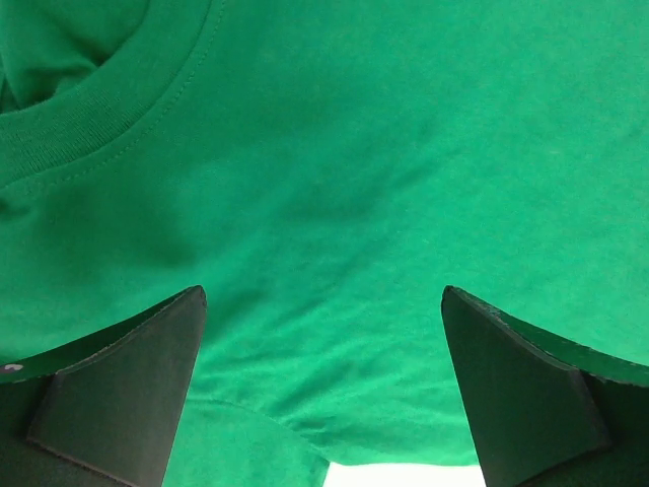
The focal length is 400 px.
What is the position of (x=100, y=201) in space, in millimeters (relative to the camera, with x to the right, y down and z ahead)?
(-84, -18, 153)

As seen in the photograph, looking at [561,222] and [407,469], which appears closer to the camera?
[561,222]

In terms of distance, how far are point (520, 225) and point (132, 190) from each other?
17.2 centimetres

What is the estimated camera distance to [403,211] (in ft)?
0.587

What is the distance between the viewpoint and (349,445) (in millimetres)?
243

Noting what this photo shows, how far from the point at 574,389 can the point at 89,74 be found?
0.525ft

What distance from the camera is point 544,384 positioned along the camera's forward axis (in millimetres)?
80

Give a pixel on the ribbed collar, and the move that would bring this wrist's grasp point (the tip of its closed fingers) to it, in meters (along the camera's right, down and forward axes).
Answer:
(72, 132), offset (-0.084, -0.057, -0.011)

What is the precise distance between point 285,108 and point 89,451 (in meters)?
0.121

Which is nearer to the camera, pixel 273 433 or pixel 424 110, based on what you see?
pixel 424 110

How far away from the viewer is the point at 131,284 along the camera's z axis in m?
0.169

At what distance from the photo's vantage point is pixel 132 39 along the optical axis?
131mm

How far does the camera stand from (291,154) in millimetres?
158

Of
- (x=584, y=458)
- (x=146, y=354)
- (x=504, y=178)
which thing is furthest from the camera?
(x=504, y=178)

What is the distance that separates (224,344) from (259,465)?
0.093 meters

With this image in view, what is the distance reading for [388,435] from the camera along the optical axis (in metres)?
0.247

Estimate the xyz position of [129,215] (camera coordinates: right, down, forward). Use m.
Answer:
(-0.075, -0.013, 0.157)

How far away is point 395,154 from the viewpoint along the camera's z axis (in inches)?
6.53
